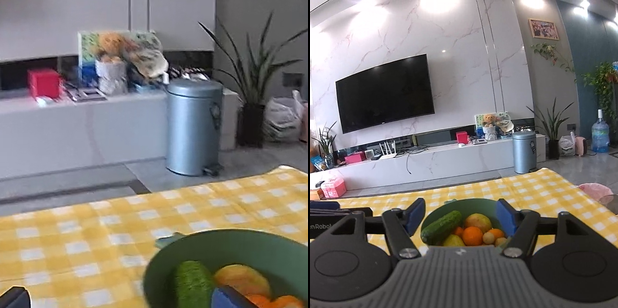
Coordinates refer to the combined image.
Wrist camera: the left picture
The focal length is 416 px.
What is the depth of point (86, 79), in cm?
192.8
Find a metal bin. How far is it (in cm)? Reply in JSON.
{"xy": [194, 128], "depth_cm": 171.0}
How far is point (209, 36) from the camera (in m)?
2.07
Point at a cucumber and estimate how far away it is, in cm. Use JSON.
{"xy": [194, 297], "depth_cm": 32.9}
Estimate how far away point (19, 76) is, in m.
1.89
